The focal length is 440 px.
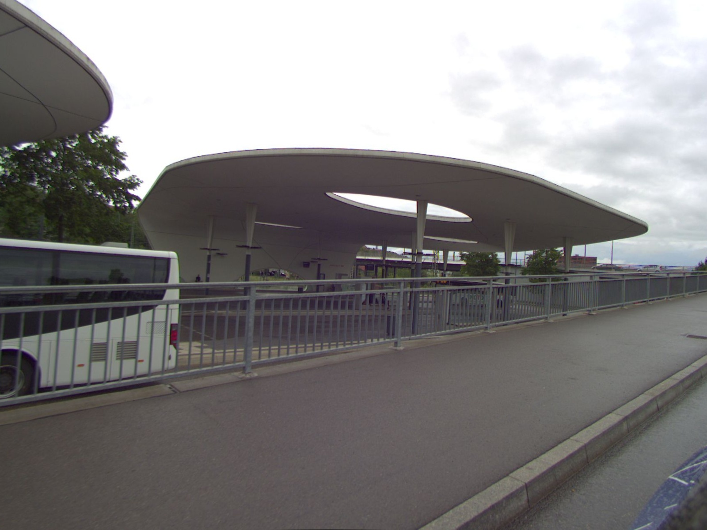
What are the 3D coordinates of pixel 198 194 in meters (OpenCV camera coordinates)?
(-9.55, -4.18, 26.45)

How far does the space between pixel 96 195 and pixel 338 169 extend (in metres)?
12.7

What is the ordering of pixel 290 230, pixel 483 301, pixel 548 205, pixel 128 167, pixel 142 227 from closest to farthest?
pixel 483 301 → pixel 128 167 → pixel 548 205 → pixel 142 227 → pixel 290 230

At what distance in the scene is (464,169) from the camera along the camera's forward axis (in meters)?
18.9

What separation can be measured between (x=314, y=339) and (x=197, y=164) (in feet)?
32.7

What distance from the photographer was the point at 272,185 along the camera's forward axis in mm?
21801

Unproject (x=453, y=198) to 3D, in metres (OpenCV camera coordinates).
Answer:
(5.03, -3.25, 22.53)

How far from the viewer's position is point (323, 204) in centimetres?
2933

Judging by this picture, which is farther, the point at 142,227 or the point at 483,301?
the point at 142,227

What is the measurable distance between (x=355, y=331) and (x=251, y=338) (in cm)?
641

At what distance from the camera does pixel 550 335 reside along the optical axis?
7.86m

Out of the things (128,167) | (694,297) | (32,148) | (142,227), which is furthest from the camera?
(142,227)

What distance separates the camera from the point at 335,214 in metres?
32.3

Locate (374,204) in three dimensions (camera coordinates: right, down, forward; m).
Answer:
(1.57, -4.32, 32.46)

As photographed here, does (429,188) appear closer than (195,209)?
Yes

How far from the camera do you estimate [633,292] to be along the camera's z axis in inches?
542

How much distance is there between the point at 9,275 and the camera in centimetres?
793

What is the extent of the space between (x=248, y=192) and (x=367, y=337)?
10.6 metres

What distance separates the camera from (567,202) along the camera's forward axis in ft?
81.2

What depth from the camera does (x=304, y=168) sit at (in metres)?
19.3

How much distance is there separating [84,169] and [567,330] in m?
21.4

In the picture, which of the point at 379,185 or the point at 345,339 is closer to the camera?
the point at 345,339

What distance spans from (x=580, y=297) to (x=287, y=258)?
45.4 meters
